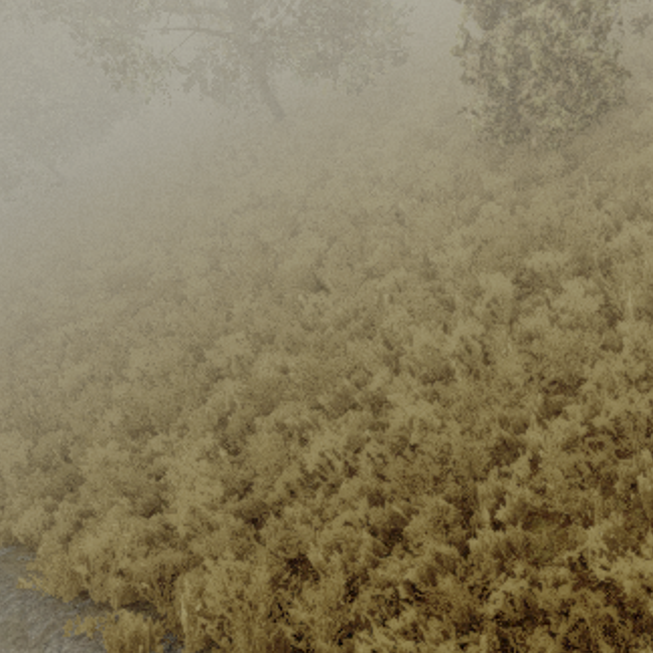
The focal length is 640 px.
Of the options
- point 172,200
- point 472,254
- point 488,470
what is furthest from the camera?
point 172,200

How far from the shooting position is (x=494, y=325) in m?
7.60

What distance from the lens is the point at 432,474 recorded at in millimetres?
6244

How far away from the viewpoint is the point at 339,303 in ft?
32.5

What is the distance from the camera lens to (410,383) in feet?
24.7

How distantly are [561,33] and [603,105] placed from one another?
1548 millimetres

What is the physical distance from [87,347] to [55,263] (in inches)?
387

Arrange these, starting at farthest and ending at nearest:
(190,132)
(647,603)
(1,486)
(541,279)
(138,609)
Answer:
(190,132) → (1,486) → (541,279) → (138,609) → (647,603)

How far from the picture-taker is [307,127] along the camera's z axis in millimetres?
22325

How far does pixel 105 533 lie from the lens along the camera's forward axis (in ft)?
23.0

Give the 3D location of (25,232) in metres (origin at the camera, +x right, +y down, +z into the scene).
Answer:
(-12.32, -3.75, 30.12)

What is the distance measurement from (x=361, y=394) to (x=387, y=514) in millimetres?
2197

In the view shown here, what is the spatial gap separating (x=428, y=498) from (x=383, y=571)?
30.2 inches

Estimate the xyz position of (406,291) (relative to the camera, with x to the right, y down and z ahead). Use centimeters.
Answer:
(110, -44, 857)

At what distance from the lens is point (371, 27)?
19779 millimetres

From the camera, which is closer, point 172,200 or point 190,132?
point 172,200

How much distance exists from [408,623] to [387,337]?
14.3ft

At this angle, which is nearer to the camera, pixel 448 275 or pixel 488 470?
pixel 488 470

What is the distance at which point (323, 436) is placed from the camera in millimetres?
7350

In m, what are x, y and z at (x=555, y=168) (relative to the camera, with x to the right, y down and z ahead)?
(3.80, -2.58, 10.37)

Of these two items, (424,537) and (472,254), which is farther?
(472,254)

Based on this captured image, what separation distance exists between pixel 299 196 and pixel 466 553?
38.5 feet

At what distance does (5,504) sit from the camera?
9981 millimetres
